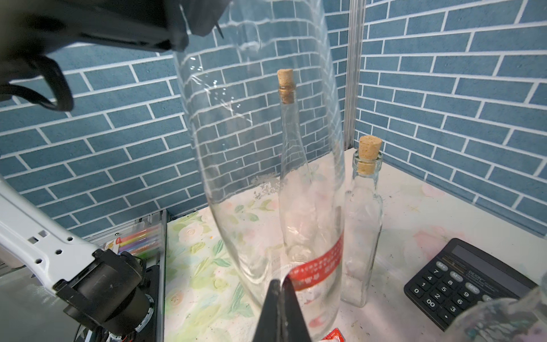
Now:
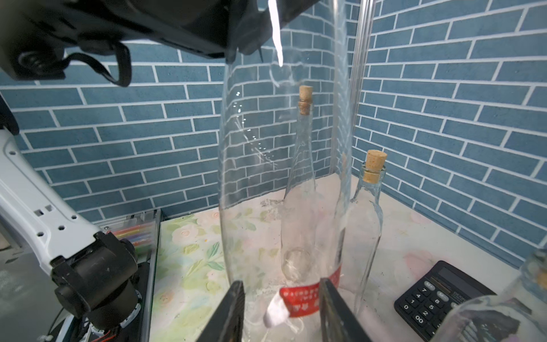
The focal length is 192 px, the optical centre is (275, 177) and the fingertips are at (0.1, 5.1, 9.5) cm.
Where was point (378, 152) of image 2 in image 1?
[372, 138]
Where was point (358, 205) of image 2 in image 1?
[354, 197]
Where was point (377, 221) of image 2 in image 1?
[377, 210]
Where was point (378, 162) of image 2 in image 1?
[372, 151]
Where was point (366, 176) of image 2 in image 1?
[360, 167]
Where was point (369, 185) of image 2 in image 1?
[364, 176]
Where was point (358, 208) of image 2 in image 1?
[355, 200]
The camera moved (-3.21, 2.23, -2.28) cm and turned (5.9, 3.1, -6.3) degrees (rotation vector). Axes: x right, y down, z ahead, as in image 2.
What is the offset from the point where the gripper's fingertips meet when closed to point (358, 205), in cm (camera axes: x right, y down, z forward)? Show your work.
In image 1: (354, 197)
Lens distortion: small
With the camera's turn undone = (354, 197) rotated by (-5.9, -3.1, 6.3) degrees = (340, 225)
Parallax in y = 225 − 205 = 20 px
Pixels from centre = 225 − 177 = 48 px
Depth = (focal length × move down − pixels from centre × move ahead) ÷ parallax = (192 × 2.23 − 48 × (-2.28)) ÷ 20 = (428.16 − (-109.44)) ÷ 20 = 537.6 ÷ 20 = 26.9 cm
Right of the camera ≈ 11.6 cm
Down from the camera ≈ 3.6 cm
From the fingertips = (right, down, depth) − fingertips = (11.6, 3.6, 26.9) − (0.1, 5.1, 9.5) = (11.5, -1.5, 17.4) cm
Would closing now pinch that exact spot? no
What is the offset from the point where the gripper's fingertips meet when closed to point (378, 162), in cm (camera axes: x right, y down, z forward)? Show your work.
In image 1: (372, 151)
Lens distortion: small
With the camera's turn undone = (372, 151) rotated by (-5.9, -3.1, 6.3) degrees = (360, 181)
Parallax in y = 181 − 162 = 19 px
Pixels from centre = 181 − 177 = 4 px
Depth = (focal length × move down − pixels from centre × move ahead) ÷ parallax = (192 × 2.23 − 4 × (-2.28)) ÷ 19 = (428.16 − (-9.12)) ÷ 19 = 437.28 ÷ 19 = 23.0 cm
Right of the camera ≈ 12.2 cm
Down from the camera ≈ -1.6 cm
From the fingertips = (right, down, depth) − fingertips = (12.2, -1.6, 23.0) − (0.1, 5.1, 9.5) = (12.1, -6.7, 13.5) cm
Would closing now pinch that exact spot? no
